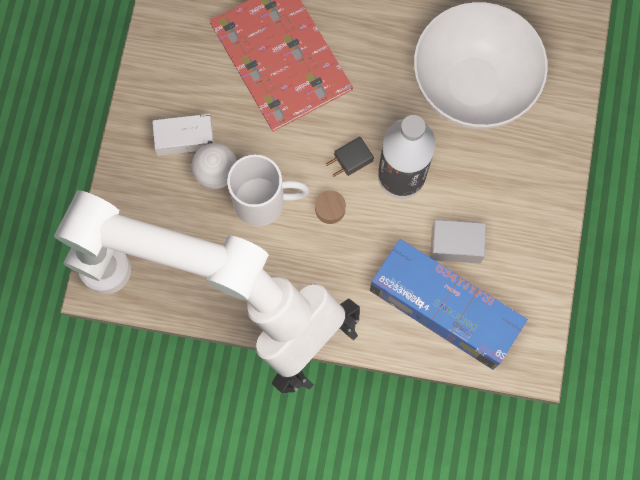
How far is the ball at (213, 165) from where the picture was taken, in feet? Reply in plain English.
From the lens, the ball at (213, 165) is about 5.1 ft away.

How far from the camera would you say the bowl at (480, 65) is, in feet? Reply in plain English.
Along the camera's viewing axis, the bowl at (480, 65) is 5.4 ft out.

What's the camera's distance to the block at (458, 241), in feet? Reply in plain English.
Seen from the camera, the block at (458, 241) lies at a depth of 5.1 ft.

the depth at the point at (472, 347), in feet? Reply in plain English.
The estimated depth of the point at (472, 347) from the camera is 4.9 ft.

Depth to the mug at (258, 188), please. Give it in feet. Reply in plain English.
The estimated depth of the mug at (258, 188) from the camera is 5.3 ft.

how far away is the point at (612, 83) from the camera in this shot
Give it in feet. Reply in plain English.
The point at (612, 83) appears at a camera distance of 8.0 ft.

